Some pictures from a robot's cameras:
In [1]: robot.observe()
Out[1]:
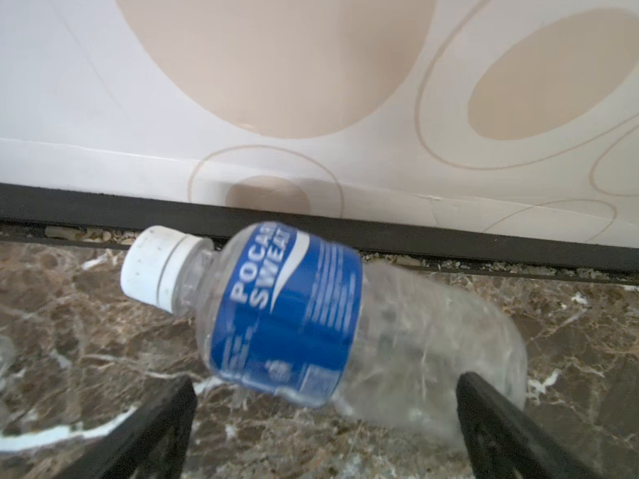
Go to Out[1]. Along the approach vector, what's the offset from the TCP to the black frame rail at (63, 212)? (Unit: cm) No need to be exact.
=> 9 cm
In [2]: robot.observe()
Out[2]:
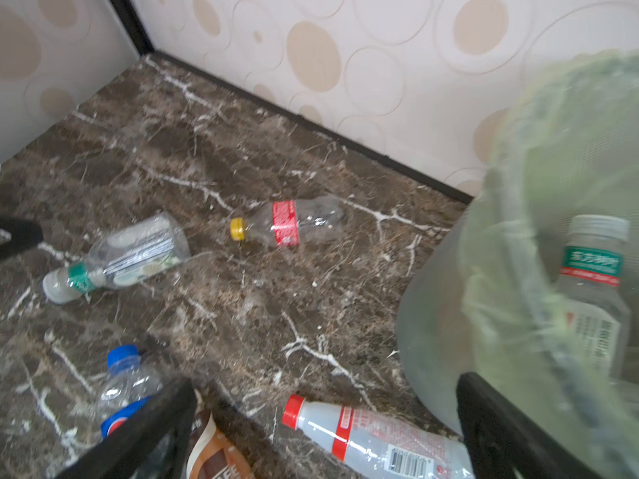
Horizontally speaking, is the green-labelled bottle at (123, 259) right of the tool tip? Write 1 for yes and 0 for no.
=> 0
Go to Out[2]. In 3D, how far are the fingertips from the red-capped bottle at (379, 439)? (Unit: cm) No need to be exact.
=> 24 cm
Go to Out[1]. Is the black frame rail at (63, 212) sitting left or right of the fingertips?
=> left
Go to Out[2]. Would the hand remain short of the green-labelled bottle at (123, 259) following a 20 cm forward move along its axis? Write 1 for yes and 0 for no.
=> 1
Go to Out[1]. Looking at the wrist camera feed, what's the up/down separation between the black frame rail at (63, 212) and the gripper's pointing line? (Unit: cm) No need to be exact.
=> up: 3 cm
